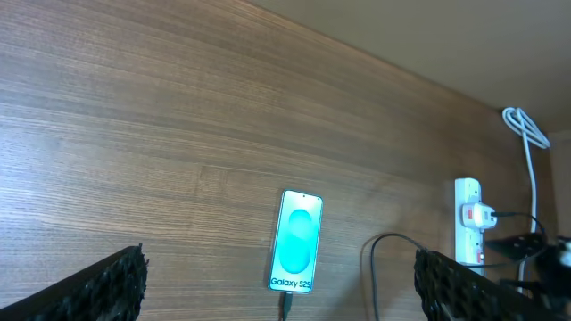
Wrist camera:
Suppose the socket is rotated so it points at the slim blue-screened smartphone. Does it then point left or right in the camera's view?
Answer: left
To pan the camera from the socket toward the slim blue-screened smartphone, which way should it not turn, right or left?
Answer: right
